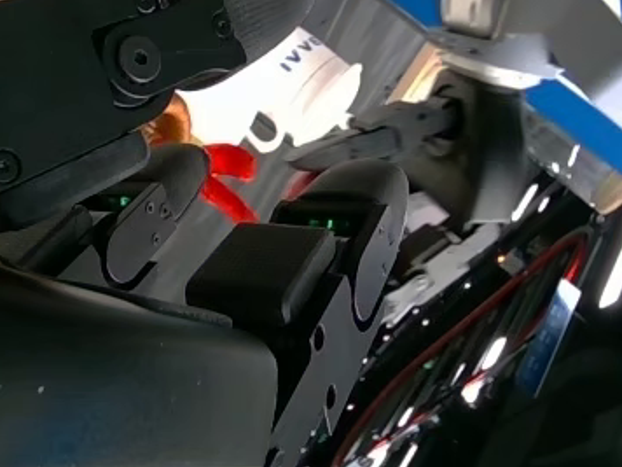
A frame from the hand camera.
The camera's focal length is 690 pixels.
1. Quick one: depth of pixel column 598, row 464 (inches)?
148.1 in
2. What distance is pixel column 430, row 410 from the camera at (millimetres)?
5079 mm
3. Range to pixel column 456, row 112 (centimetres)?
39.2 cm
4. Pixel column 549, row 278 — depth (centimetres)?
511.1 cm
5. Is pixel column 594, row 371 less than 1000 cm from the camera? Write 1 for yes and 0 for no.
1
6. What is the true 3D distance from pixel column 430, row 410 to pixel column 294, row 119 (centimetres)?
474.9 cm
